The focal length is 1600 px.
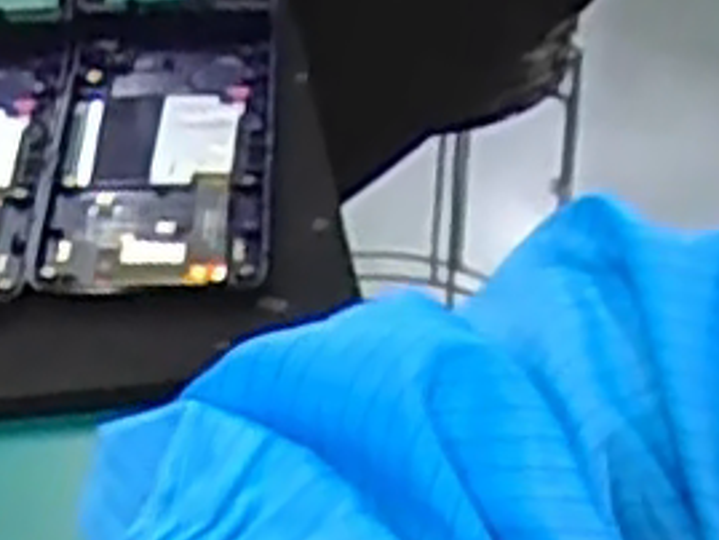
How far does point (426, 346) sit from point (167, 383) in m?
0.231

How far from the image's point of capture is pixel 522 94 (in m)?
1.314

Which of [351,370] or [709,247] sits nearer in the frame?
[351,370]

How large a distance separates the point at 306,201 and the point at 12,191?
0.106m

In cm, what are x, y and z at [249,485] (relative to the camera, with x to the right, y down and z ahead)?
(-1.9, 3.7, 27.7)

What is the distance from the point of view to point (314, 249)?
563mm

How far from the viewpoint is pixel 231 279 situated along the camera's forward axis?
532 millimetres

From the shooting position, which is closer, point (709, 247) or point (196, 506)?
point (196, 506)

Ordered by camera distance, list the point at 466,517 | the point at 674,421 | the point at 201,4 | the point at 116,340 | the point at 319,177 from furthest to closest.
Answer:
the point at 201,4 → the point at 319,177 → the point at 116,340 → the point at 674,421 → the point at 466,517

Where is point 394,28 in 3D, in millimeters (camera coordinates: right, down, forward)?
(24, -172, 1151)

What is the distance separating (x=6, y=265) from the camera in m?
0.534

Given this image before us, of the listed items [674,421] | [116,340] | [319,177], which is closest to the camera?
[674,421]

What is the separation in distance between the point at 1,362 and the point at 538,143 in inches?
35.45

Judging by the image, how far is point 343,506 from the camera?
27.1cm

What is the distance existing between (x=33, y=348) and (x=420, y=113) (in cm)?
77.0

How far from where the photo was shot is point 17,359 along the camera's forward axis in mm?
503

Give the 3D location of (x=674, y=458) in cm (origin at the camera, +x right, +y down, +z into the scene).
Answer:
(5.9, 3.5, 30.5)

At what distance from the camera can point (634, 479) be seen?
0.984ft

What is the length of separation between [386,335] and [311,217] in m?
0.286

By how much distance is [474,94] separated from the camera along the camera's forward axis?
1.266 meters

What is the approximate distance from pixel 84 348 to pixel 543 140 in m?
0.892

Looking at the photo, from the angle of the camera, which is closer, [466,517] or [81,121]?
[466,517]

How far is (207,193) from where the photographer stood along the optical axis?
1.865 ft
